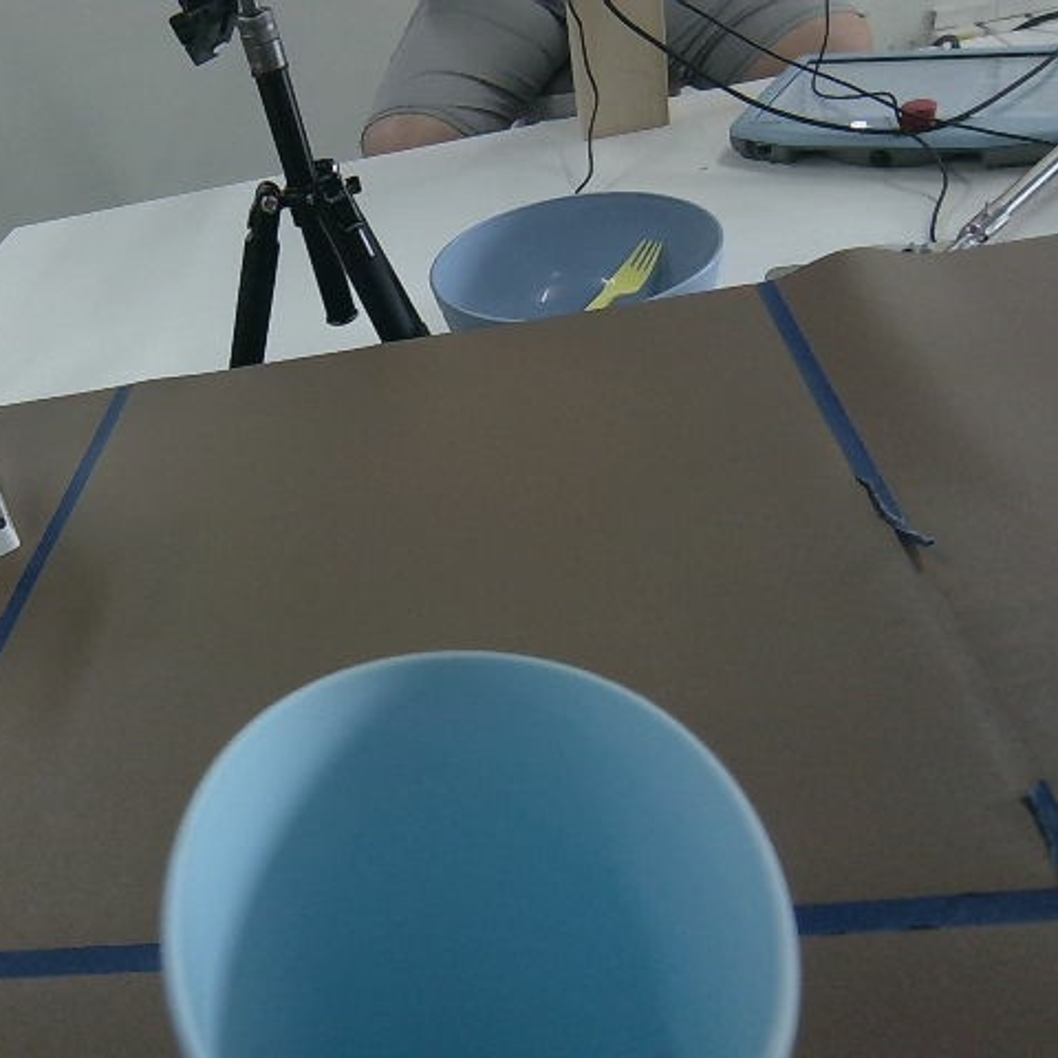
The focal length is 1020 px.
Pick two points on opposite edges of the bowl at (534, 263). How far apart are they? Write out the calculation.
Real size ≈ 19.4 cm
Opposite edges: (431, 276), (721, 231)
Size in the image = √((721 − 431)² + (276 − 231)²) = 293 px
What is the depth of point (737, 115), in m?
1.078
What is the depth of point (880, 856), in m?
0.311
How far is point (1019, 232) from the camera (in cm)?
77.1
